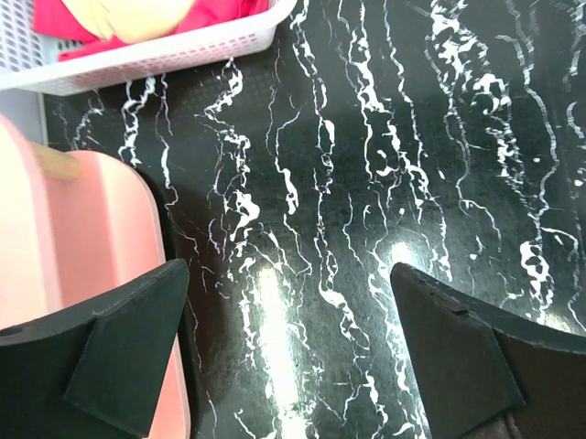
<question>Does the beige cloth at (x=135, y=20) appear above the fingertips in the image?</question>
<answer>yes</answer>
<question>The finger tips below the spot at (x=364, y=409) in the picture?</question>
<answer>no</answer>
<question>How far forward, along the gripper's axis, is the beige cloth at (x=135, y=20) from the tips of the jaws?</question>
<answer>334 mm</answer>
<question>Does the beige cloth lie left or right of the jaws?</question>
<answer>left</answer>
